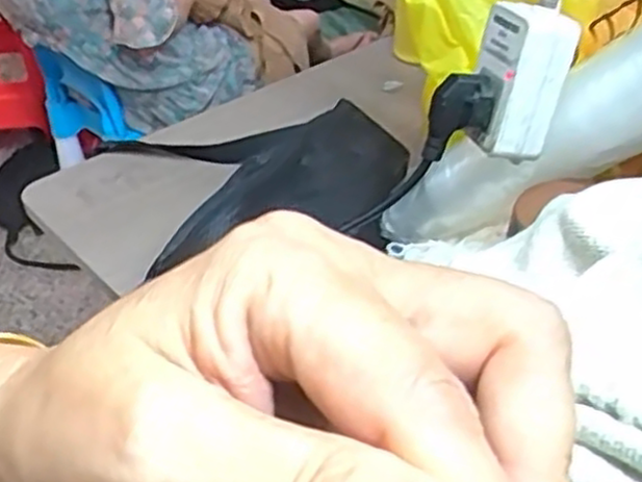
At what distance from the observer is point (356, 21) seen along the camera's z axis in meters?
2.189

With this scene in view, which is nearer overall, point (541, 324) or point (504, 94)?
point (541, 324)

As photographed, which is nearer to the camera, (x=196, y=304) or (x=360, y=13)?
(x=196, y=304)

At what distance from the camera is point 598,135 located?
49.6 cm

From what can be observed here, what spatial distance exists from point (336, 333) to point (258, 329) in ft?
0.047

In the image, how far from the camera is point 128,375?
13.4 cm

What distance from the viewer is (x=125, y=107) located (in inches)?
54.56

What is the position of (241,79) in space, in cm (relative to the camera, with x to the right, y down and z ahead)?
(-14.7, -29.9, 146.4)

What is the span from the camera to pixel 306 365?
0.132 m

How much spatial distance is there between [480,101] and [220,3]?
106.2 centimetres

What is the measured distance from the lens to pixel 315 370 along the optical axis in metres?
0.131

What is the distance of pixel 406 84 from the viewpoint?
3.008 ft

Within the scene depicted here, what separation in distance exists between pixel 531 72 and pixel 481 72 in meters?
0.040

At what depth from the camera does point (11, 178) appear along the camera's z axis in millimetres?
1705

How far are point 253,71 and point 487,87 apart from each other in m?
1.037

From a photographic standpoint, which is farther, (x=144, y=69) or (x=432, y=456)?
(x=144, y=69)

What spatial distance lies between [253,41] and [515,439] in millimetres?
1435

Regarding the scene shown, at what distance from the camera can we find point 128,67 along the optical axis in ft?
4.372

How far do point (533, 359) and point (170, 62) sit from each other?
130.9 cm

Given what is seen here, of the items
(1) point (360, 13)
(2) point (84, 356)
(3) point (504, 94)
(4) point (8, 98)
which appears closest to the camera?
(2) point (84, 356)

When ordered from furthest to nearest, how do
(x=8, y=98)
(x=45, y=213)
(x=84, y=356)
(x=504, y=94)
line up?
(x=8, y=98)
(x=45, y=213)
(x=504, y=94)
(x=84, y=356)

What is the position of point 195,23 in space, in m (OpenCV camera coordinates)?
(-0.232, -0.400, 1.448)

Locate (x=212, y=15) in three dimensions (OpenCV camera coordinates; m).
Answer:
(-0.201, -0.420, 1.466)
